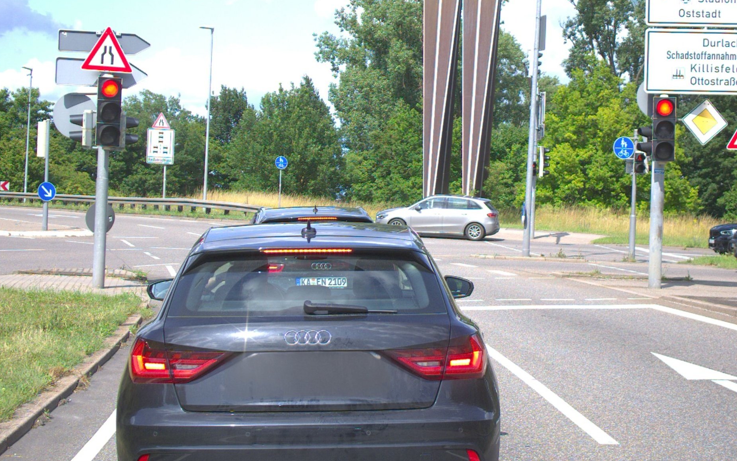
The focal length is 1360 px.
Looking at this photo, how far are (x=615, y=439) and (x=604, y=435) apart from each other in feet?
0.38

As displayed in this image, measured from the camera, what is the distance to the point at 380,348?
5.76m

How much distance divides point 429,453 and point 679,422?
14.4 feet

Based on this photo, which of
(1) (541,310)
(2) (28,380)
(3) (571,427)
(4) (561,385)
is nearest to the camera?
(3) (571,427)

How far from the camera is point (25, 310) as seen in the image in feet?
52.2

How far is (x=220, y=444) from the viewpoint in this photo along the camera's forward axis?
563 centimetres

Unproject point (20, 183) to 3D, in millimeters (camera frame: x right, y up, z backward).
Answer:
(-19532, 2586, -76223)

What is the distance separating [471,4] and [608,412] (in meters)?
56.0

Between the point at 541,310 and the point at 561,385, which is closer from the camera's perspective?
the point at 561,385

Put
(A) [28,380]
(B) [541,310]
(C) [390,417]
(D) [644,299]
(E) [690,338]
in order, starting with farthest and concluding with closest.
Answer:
(D) [644,299], (B) [541,310], (E) [690,338], (A) [28,380], (C) [390,417]

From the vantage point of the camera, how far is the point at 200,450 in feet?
18.9

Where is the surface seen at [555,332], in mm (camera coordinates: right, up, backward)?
(2151, -1162, -15617)

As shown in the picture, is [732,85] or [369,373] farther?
[732,85]

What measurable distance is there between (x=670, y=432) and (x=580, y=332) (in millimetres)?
6547

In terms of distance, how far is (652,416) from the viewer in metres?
9.80

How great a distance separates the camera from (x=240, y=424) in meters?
5.72

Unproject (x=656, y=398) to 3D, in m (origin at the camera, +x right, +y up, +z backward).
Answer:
(2.28, -1.32, -10.77)

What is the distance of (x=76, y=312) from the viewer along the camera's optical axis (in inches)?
633

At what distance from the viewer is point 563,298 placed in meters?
20.4

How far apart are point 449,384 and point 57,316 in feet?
34.3

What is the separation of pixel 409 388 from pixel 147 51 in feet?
57.2

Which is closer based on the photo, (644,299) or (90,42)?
(644,299)

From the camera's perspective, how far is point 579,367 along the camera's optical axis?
12.4m
